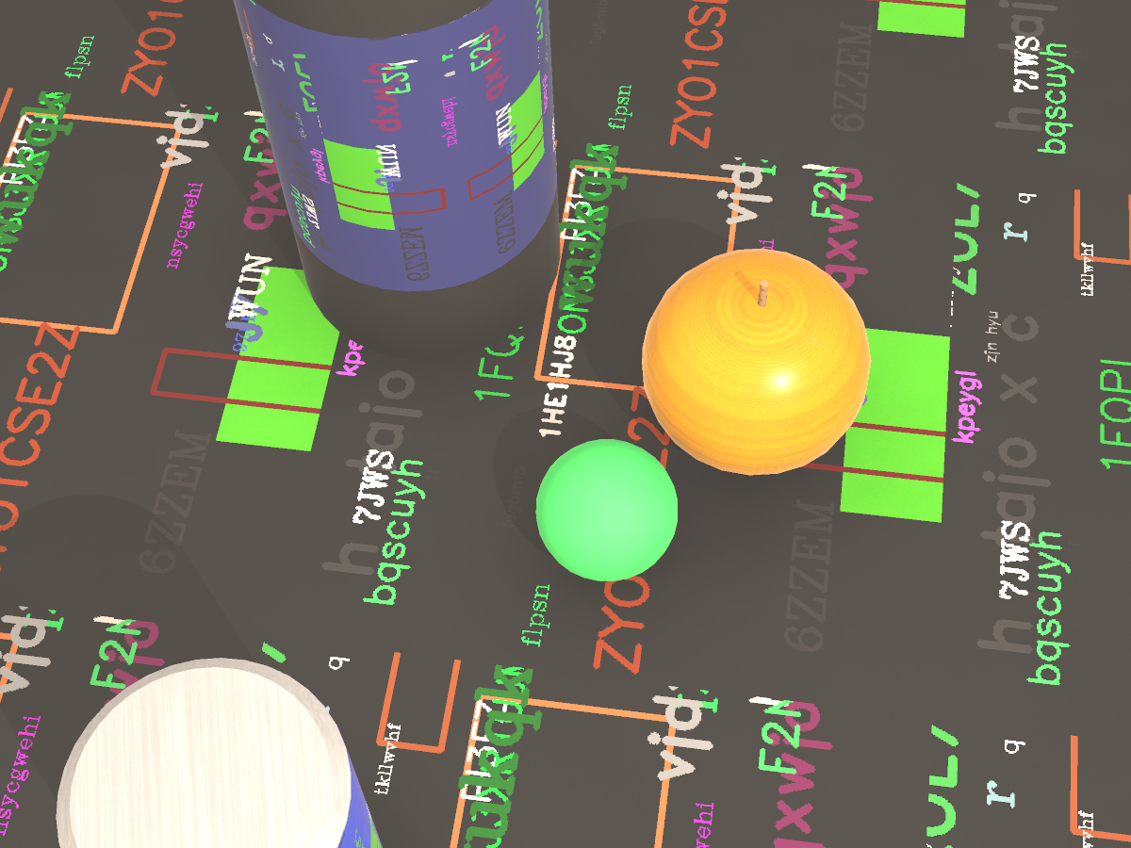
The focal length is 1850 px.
Depth reading at point (335, 110)? I need it in cm.
=> 50.6 cm.
Tell me which of the ball seen at (607, 510) and point (86, 262) is more distant from the lens.
=> Point (86, 262).
What depth would a depth sensor at the camera report for point (370, 834)? I need it in cm.
=> 44.7 cm.
Identify the one closer to the camera: point (831, 109) or point (694, 341).
=> Point (694, 341).
Determine the distance from point (86, 262) to the ball seen at (607, 510). I need it in cm.
=> 21.8 cm.
Estimate how far from the lens point (445, 146) is. I need it in cm.
=> 52.0 cm.
Point (524, 61) — depth? I need it in cm.
=> 51.6 cm.
